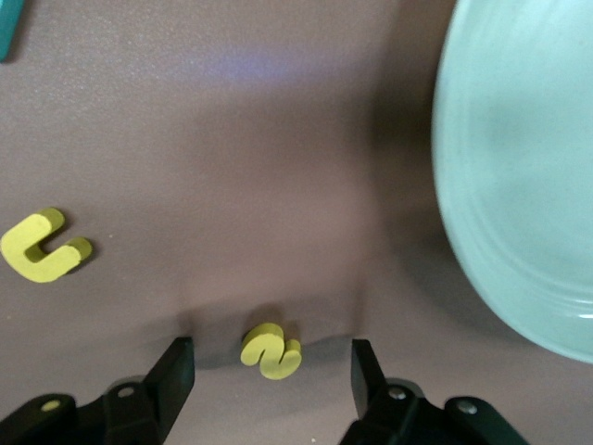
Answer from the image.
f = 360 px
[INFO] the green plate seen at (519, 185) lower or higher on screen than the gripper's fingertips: higher
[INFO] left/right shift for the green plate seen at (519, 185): 3.7in right
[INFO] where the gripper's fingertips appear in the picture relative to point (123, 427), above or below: above
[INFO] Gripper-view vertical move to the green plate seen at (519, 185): up
